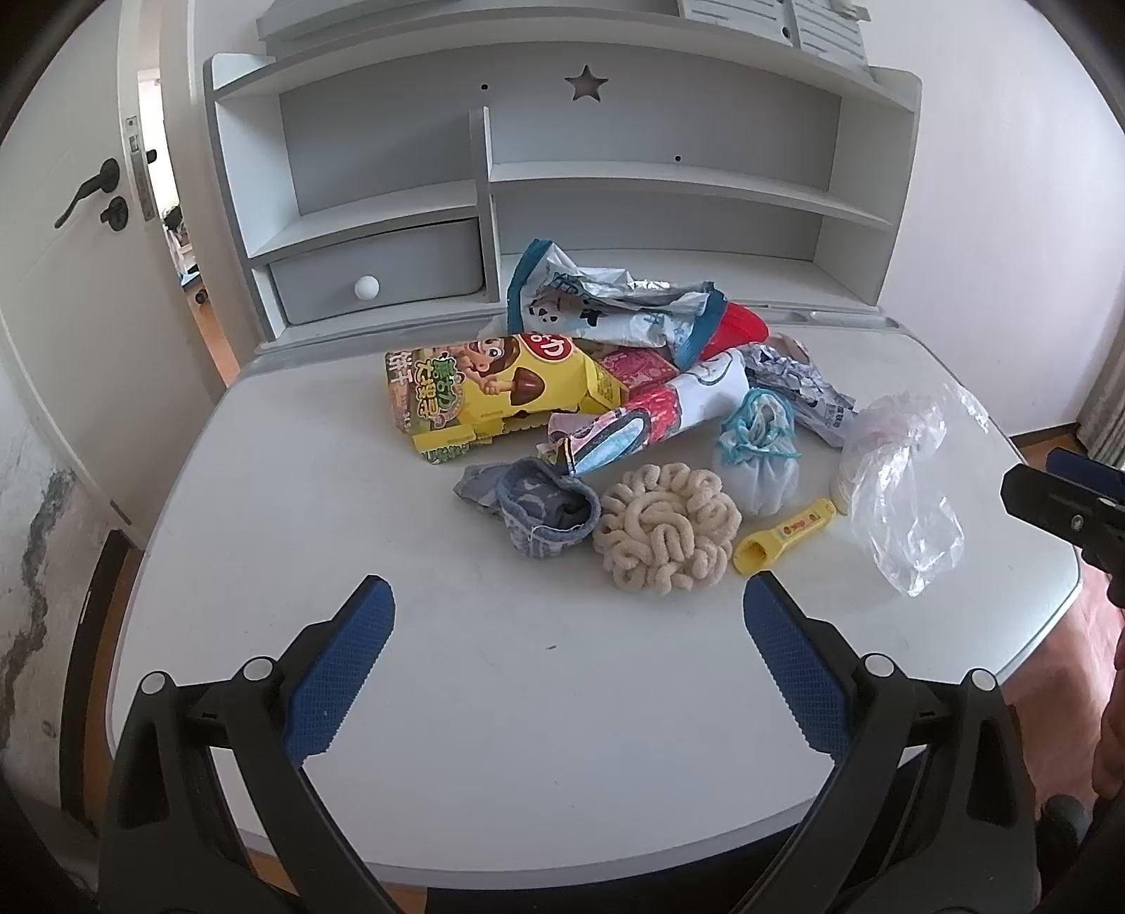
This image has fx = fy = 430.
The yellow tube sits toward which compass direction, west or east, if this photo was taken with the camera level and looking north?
east
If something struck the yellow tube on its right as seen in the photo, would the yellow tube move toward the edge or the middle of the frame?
the middle
